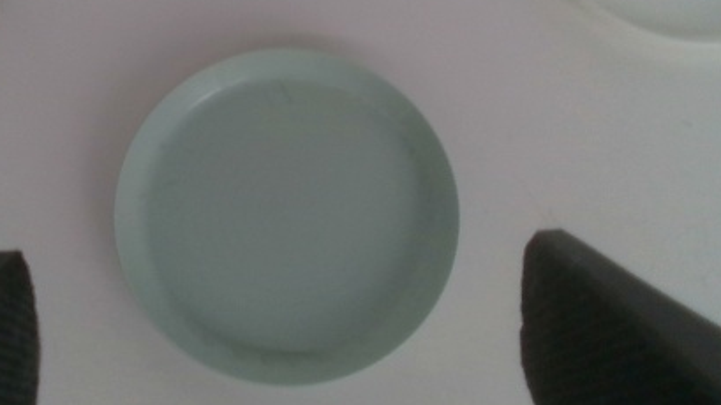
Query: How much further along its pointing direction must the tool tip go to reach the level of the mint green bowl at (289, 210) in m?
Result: 0.293 metres.
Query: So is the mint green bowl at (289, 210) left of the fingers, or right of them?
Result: Right.
